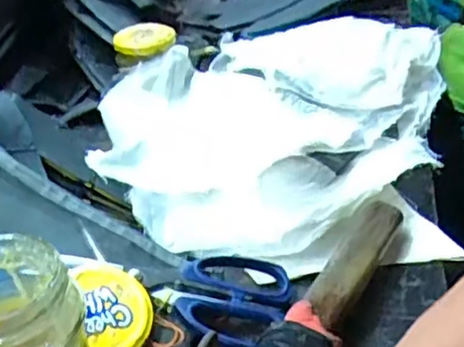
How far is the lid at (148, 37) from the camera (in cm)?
64.1
